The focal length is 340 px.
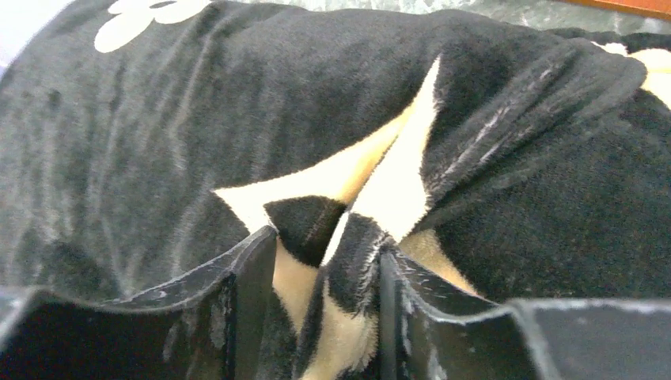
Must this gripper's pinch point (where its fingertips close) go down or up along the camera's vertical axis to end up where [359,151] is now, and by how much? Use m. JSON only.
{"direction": "up", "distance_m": 0.036}

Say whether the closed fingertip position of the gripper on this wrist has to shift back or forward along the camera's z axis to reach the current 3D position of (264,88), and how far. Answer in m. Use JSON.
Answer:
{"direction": "forward", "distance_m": 0.031}

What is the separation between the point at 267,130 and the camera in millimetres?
174

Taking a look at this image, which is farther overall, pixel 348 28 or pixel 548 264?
pixel 348 28

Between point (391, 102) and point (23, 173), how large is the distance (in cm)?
24.8

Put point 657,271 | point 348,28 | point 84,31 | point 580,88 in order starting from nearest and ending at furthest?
point 657,271, point 580,88, point 348,28, point 84,31

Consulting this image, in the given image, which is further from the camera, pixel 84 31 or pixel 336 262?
pixel 84 31

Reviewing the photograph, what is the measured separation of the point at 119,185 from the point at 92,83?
0.270 feet

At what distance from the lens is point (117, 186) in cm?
19.9

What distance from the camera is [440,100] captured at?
15.4cm

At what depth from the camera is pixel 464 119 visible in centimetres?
15.2

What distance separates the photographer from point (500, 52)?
0.163 m

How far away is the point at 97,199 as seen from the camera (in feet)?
0.669

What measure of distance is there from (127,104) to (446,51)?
18.9cm

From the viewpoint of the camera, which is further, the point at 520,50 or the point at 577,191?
the point at 520,50

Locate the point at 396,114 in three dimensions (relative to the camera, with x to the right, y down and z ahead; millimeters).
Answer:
(29, -36, 160)

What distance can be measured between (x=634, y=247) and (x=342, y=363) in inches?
4.85

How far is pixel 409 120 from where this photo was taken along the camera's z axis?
15.6cm

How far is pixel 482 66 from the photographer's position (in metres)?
0.159

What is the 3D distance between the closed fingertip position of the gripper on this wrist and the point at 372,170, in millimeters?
36

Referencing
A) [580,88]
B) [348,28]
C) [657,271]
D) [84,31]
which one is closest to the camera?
[657,271]

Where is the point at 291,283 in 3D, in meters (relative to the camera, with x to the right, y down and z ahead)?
(-0.019, 0.040, 0.151)

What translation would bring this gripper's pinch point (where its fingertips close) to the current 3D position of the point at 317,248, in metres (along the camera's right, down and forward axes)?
(-0.002, 0.008, 0.006)

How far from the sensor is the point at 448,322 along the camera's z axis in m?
0.047

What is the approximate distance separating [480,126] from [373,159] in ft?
0.157

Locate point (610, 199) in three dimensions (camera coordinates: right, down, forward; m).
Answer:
(0.112, 0.003, 0.137)

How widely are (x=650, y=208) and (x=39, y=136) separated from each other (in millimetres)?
345
